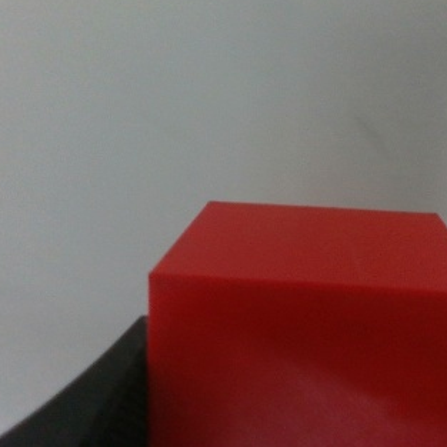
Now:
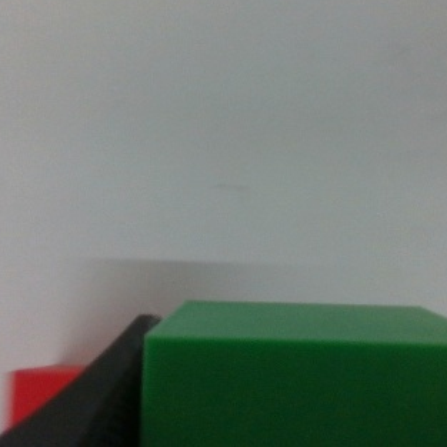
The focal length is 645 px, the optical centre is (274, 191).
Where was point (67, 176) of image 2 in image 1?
out of view
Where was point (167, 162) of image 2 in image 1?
out of view
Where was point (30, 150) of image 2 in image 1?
out of view
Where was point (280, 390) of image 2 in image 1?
moved
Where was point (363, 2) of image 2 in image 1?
out of view
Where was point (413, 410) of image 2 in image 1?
moved
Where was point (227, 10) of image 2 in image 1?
out of view
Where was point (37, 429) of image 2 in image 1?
on the gripper
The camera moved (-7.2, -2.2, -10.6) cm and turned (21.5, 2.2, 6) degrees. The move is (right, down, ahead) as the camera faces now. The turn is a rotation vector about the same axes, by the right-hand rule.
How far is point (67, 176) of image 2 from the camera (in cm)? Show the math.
Match in image 1: out of view, so can't triangulate
Estimated depth ≈ 29.9 cm
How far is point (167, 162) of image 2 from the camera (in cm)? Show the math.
Match in image 1: out of view, so can't triangulate
Estimated depth ≈ 30.3 cm
